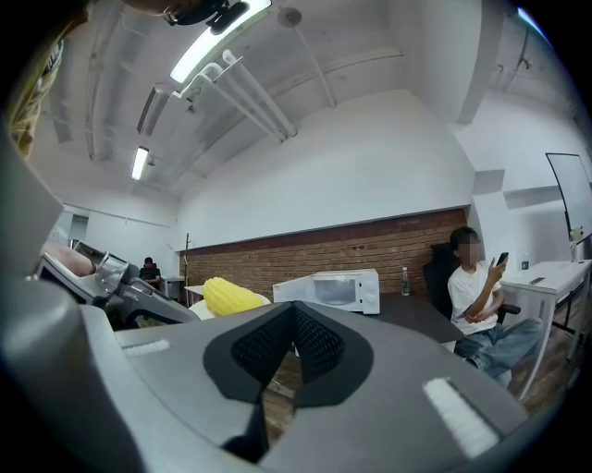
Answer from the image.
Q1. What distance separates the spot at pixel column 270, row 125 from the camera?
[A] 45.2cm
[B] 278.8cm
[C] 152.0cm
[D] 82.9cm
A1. C

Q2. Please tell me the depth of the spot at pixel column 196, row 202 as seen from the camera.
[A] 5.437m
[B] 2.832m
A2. B

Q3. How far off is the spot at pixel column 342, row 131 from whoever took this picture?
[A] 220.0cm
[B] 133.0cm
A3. B

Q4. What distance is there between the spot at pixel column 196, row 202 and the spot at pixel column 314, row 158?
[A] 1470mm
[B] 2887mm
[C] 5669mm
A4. B

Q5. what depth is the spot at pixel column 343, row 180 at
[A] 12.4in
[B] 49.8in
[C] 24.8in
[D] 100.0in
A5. B

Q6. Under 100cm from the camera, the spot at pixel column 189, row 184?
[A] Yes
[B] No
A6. B

